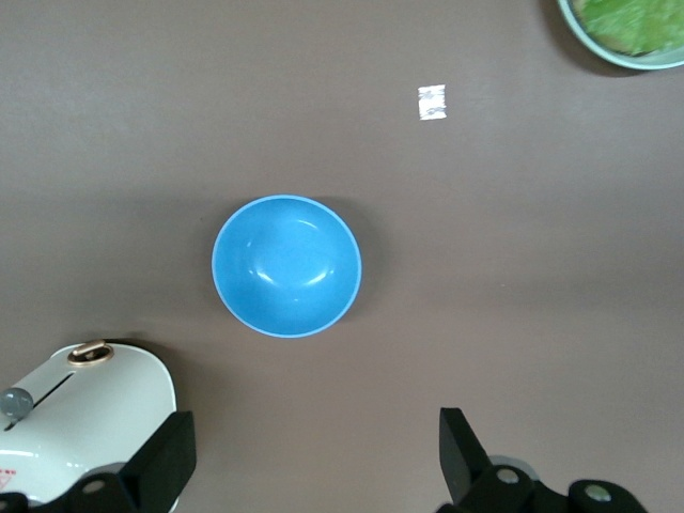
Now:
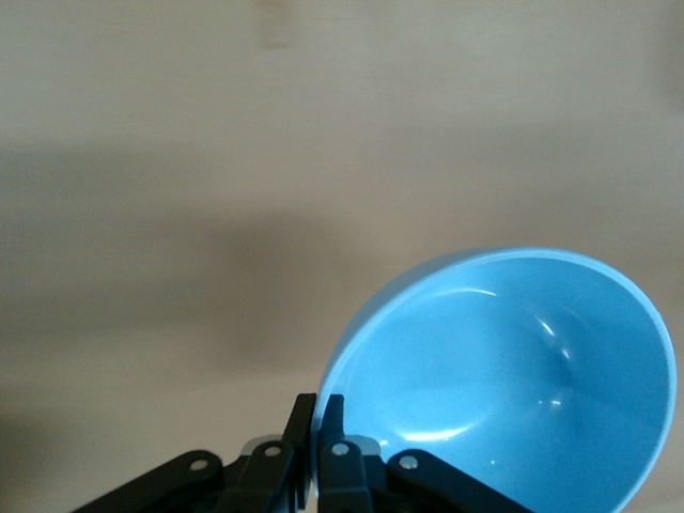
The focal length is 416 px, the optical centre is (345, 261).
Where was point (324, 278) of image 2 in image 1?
[447, 288]
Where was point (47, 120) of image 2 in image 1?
[277, 162]
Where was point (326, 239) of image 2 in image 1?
[452, 258]
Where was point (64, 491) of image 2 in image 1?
[234, 431]
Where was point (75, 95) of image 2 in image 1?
[297, 147]
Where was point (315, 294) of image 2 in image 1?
[439, 301]
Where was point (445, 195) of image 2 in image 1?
[551, 230]
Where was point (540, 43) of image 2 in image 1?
[639, 114]
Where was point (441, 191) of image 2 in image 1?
[548, 227]
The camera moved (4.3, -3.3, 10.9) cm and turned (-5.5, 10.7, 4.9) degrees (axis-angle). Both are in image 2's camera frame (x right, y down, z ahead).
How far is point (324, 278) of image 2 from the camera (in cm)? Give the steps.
In image 1: (447, 288)
Lens distortion: small
Without the rotation = (447, 288) rotated by (5.5, -10.7, -4.9) degrees = (368, 242)
Shift in x = 368 − 324 = 44 px
Pixels from centre = 368 − 345 = 23 px
Depth = (focal length × move right − pixels from centre × move ahead) / shift = (416 × 4.3 − 23 × 10.9) / 44 = (1788.8 − 250.7) / 44 = 1538.1 / 44 = 35.0 cm
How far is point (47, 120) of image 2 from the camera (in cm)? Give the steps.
In image 1: (277, 162)
Lens distortion: small
Without the rotation = (277, 162) rotated by (5.5, -10.7, -4.9) degrees = (180, 122)
Shift in x = 180 − 47 = 133 px
Pixels from centre = 180 − 345 = -165 px
Depth = (focal length × move right − pixels from centre × move ahead) / shift = (416 × 4.3 − (-165) × 10.9) / 133 = (1788.8 − (-1798.5)) / 133 = 3587.3 / 133 = 27.0 cm
